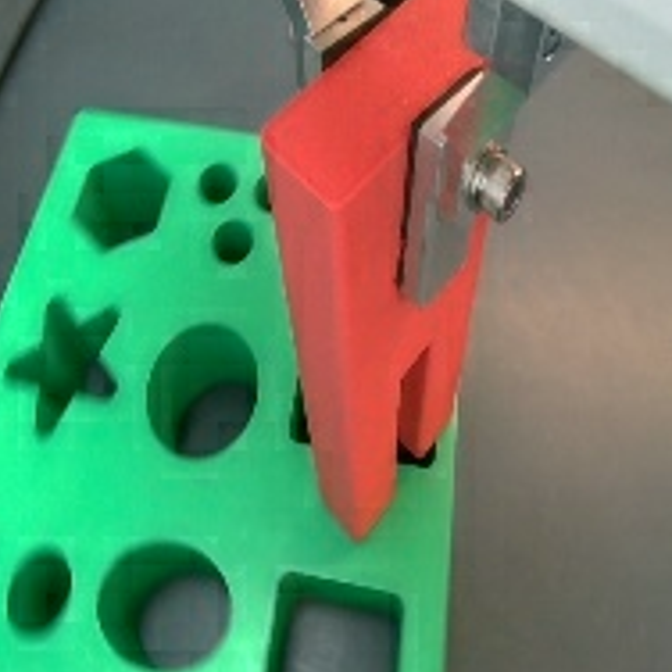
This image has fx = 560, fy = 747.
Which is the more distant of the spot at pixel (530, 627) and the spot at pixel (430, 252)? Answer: the spot at pixel (530, 627)
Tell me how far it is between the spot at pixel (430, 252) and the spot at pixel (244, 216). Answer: 18.5 centimetres
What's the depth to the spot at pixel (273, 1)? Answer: 43.7 centimetres
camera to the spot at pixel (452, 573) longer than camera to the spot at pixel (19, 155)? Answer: no
